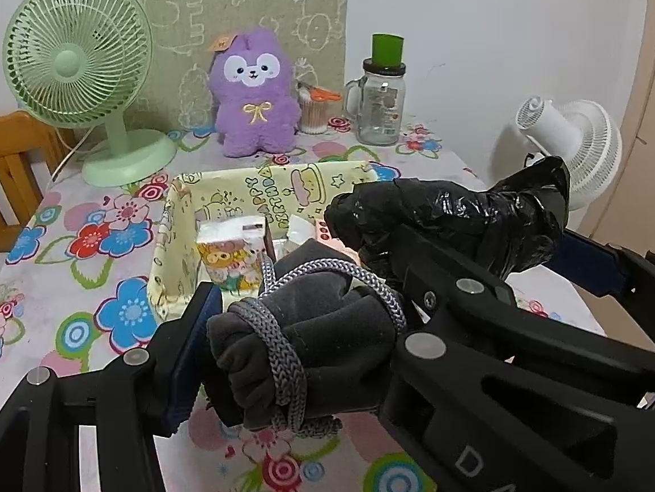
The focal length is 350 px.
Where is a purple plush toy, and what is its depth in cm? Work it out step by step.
Pixel: (250, 81)
Endpoints: (216, 99), (290, 87)
Span in pixels = √((290 − 216)² + (99 − 87)²) = 75 px
True span ≈ 12.4 cm
Depth = focal length × true span / span in pixels = 350 × 12.4 / 75 = 57.9 cm
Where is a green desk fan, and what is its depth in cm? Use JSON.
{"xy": [76, 45], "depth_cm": 33.0}
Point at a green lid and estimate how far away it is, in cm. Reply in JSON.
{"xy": [385, 45], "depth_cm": 51.0}
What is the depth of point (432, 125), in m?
0.762
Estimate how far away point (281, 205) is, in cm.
35.7
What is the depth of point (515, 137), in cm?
82.8
